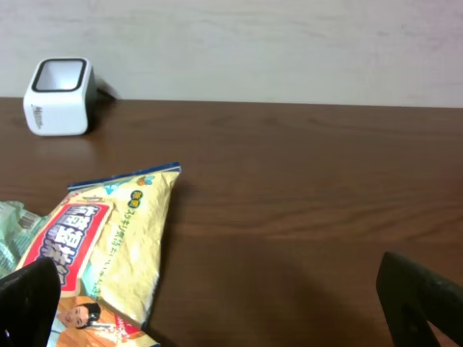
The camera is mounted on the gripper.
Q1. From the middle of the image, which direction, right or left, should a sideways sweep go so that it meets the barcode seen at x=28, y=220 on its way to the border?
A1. left

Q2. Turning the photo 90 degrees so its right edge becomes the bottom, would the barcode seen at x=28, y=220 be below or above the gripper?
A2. above

